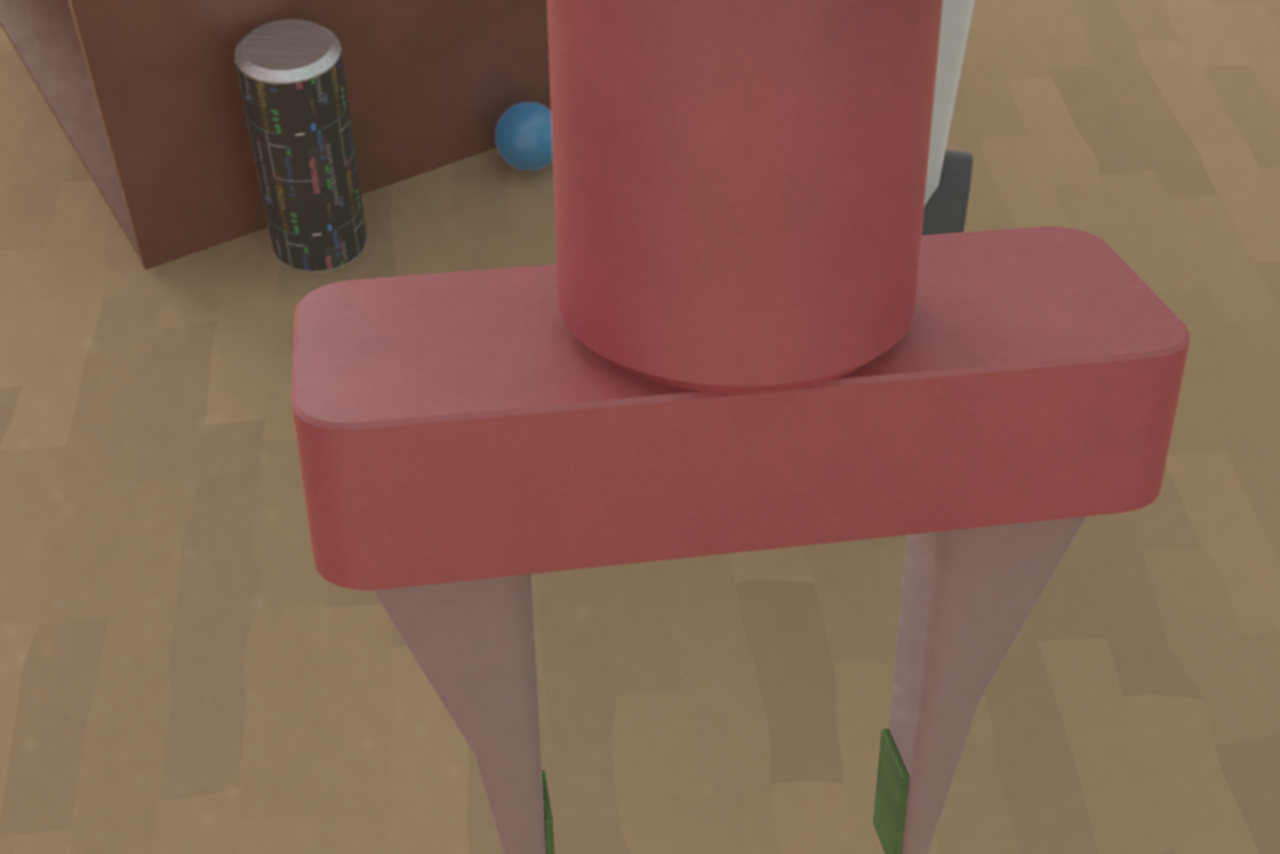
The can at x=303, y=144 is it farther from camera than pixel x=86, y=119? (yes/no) no
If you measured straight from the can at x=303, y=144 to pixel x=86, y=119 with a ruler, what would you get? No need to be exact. 23cm
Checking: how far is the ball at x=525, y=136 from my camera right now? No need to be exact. 93cm
